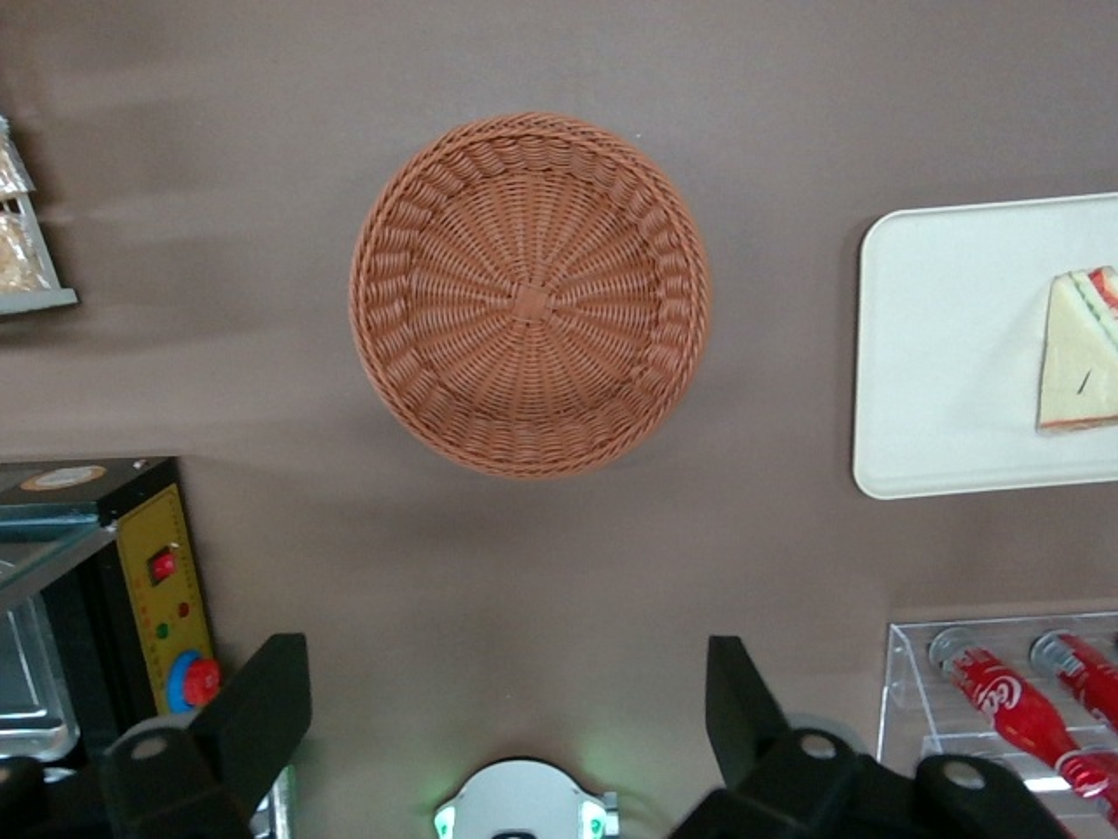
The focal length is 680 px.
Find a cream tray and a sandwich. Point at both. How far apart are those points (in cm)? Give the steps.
Cream tray: at (944, 350), depth ≈ 61.8 cm
Sandwich: at (1080, 353), depth ≈ 58.9 cm
Gap across the image ≈ 10.4 cm
Depth gap = 61.8 - 58.9 = 2.9 cm
Total distance = sqrt(gap across the image^2 + depth gap^2) = sqrt(10.4^2 + 2.9^2) = 10.8 cm
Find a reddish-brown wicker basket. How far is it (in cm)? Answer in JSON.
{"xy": [530, 292], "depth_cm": 58.9}
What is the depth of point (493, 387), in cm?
61.1
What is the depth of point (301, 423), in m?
0.633
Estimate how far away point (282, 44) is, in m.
0.548
